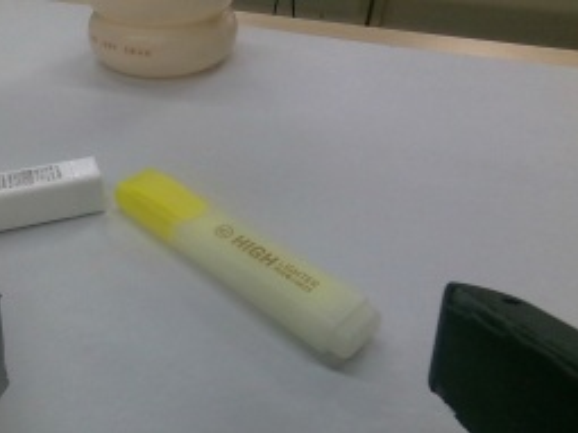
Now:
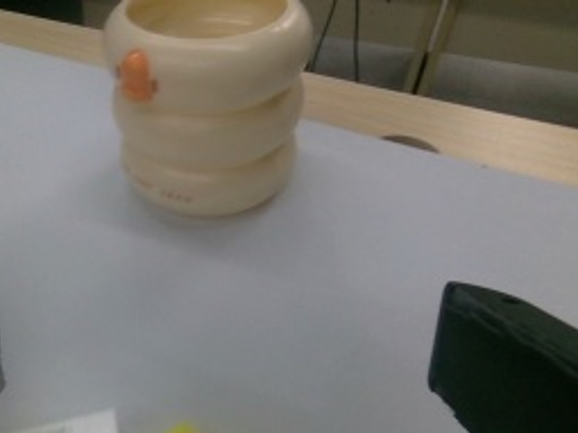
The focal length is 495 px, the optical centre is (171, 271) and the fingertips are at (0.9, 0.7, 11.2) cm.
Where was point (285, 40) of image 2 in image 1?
out of view
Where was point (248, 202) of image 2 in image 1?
[200, 62]
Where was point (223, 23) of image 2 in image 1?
out of view
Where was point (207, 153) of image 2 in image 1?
[163, 7]
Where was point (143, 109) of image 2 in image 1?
out of view
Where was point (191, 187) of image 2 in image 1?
[150, 43]
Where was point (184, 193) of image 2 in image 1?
[144, 48]
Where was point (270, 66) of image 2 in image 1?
out of view
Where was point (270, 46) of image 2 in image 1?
out of view
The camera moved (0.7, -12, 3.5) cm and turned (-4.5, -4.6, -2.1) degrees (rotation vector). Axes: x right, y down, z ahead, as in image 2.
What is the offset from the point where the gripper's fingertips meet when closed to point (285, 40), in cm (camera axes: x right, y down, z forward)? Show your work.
In image 1: out of view, so can't triangulate
Estimated depth ~ 21.9 cm
Right of the camera = (x - centre x) * depth / focal length = (285 - 171) * 21.9 / 495 = 5.0 cm
Down from the camera = (y - centre y) * depth / focal length = (40 - 271) * 21.9 / 495 = -10.2 cm
From the fingertips = (right, down, depth) - fingertips = (5.0, -10.2, 21.9) - (0.9, 0.7, 11.2) = (4.1, -10.9, 10.7) cm
Is that point where the fingertips would close? no
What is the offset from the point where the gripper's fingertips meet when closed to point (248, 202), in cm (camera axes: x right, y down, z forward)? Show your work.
In image 1: (200, 62)
Lens distortion: small
Corrected for the turn = (200, 62) rotated by (4.5, 4.6, 2.1) degrees = (251, 14)
Disparity in y = 14 - 202 = -188 px
Pixels from centre = 14 - 271 = -257 px
Depth = (focal length * move down - pixels from centre * move ahead) / disparity = (495 * (-12) - (-257) * 3.5) / (-188) = (-5940 - (-899.5)) / (-188) = -5040.5 / (-188) = 26.8 cm
Right of the camera = (x - centre x) * depth / focal length = (248 - 171) * 26.8 / 495 = 4.2 cm
Down from the camera = (y - centre y) * depth / focal length = (202 - 271) * 26.8 / 495 = -3.7 cm
From the fingertips = (right, down, depth) - fingertips = (4.2, -3.7, 26.8) - (0.9, 0.7, 11.2) = (3.3, -4.4, 15.6) cm
Is that point where the fingertips would close? no
